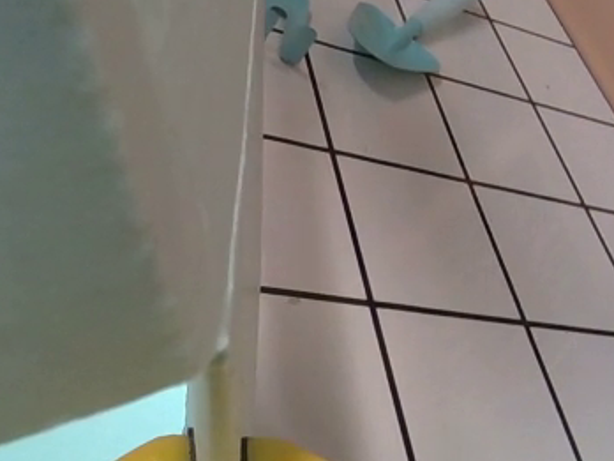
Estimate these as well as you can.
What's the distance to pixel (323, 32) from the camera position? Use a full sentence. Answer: Pixel (323, 32) lies at roughly 47.6 centimeters from the camera.
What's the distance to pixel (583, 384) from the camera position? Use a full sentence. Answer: Pixel (583, 384) lies at roughly 38.9 centimeters from the camera.
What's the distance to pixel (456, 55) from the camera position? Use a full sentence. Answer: Pixel (456, 55) lies at roughly 54.5 centimeters from the camera.
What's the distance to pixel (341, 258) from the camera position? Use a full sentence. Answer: Pixel (341, 258) lies at roughly 35.6 centimeters from the camera.
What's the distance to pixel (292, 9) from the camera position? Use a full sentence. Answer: Pixel (292, 9) lies at roughly 46.1 centimeters from the camera.
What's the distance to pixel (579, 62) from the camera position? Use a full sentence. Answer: Pixel (579, 62) lies at roughly 64.5 centimeters from the camera.
